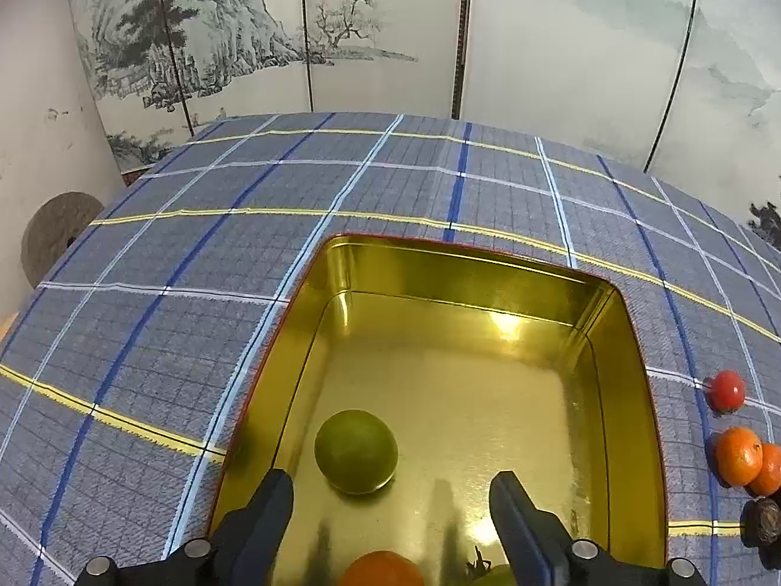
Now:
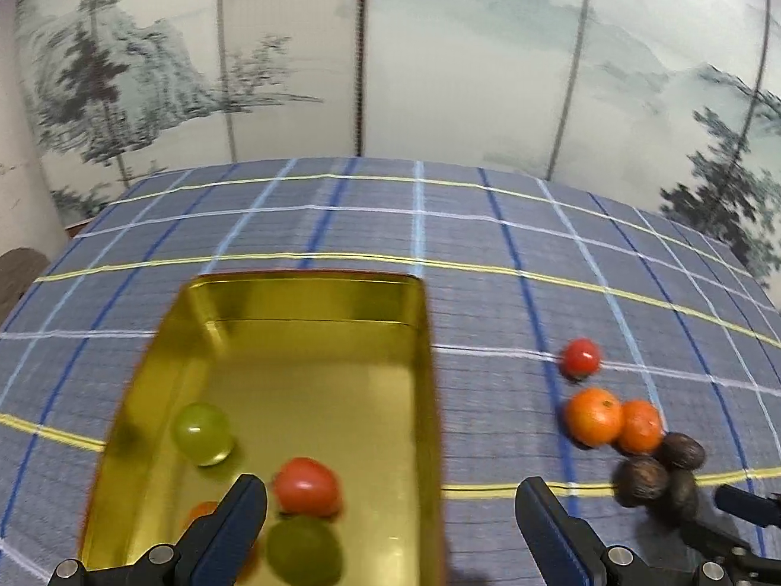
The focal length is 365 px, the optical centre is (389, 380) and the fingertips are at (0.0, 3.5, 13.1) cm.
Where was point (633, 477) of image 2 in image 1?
[761, 520]
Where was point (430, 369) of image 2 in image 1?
[647, 394]
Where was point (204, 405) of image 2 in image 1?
[359, 410]
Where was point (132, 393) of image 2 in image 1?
[259, 378]
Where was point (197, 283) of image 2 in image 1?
[336, 243]
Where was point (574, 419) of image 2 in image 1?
[727, 457]
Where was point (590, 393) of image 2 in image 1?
[741, 433]
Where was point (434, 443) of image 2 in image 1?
[659, 478]
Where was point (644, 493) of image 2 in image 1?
[768, 537]
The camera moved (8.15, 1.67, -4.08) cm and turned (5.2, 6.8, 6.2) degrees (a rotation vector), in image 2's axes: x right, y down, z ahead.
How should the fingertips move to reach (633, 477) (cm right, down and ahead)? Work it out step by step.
In image 1: (761, 520)
Lens distortion: too large to triangulate
Depth by eye: about 18.8 cm
Right of the camera: about 15.5 cm
Down from the camera: about 6.2 cm
From the fingertips = (right, down, depth) - fingertips = (15.5, 6.2, 18.8) - (0.0, 3.5, 13.1) = (15.5, 2.7, 5.7) cm
Would closing now pinch that exact spot? no
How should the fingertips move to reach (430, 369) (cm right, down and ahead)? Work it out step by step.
In image 1: (647, 394)
Lens distortion: too large to triangulate
Depth by eye: about 19.9 cm
Right of the camera = (x - centre x) * depth / focal length = (430 - 389) * 19.9 / 365 = 2.2 cm
Down from the camera = (y - centre y) * depth / focal length = (369 - 380) * 19.9 / 365 = -0.6 cm
From the fingertips = (right, down, depth) - fingertips = (2.2, -0.6, 19.9) - (0.0, 3.5, 13.1) = (2.2, -4.1, 6.8) cm
Would closing now pinch that exact spot? no
